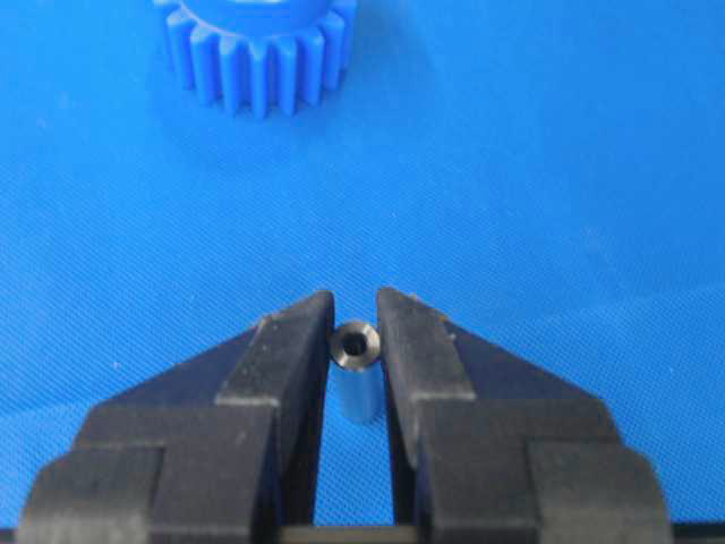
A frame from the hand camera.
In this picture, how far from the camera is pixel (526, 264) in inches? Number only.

9.1

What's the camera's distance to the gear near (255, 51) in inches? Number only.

8.7

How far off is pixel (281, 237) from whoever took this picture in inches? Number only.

9.0

